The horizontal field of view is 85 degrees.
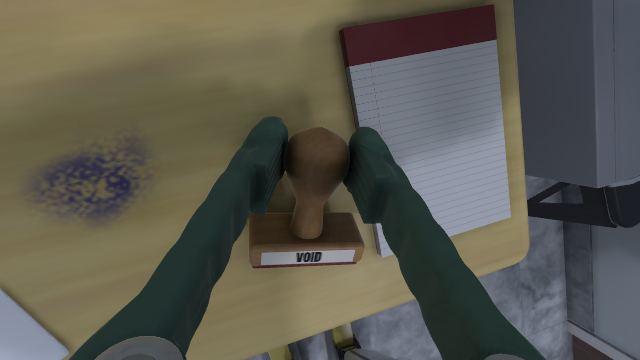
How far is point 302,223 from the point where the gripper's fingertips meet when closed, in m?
0.037

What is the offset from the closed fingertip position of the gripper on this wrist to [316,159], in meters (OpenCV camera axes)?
(0.000, 0.005, -0.024)

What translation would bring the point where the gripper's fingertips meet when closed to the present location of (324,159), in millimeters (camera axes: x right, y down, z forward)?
(4, 5, -23)

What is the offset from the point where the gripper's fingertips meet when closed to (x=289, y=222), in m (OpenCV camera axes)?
(-0.015, 0.037, 0.018)

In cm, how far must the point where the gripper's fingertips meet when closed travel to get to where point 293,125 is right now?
4.5

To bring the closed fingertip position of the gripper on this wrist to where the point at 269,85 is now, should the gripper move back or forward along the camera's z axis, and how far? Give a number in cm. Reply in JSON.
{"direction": "forward", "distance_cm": 3.1}

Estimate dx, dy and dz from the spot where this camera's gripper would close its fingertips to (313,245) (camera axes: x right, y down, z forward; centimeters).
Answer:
(-0.1, 4.8, 0.6)

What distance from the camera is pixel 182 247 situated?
0.315ft

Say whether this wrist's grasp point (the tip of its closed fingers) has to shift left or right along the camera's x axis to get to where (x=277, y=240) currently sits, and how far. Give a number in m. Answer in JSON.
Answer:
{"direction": "left", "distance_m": 0.020}

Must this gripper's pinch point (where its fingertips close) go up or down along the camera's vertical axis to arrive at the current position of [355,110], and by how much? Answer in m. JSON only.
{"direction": "up", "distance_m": 0.029}

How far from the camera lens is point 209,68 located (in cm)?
19.7

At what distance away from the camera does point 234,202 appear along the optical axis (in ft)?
0.389

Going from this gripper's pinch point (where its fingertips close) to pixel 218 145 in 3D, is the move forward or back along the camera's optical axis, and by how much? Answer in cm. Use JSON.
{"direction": "forward", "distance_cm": 2.9}

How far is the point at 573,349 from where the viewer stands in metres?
1.386

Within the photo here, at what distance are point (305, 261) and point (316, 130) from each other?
0.234ft

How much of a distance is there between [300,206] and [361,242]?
0.131 feet

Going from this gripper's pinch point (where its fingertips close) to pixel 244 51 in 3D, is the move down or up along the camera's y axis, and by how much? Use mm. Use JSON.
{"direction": "up", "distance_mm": 60}

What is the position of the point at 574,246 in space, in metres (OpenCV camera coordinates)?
(0.912, 0.238, 1.254)

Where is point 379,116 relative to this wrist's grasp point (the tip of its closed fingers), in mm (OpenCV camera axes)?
(39, -26, 43)
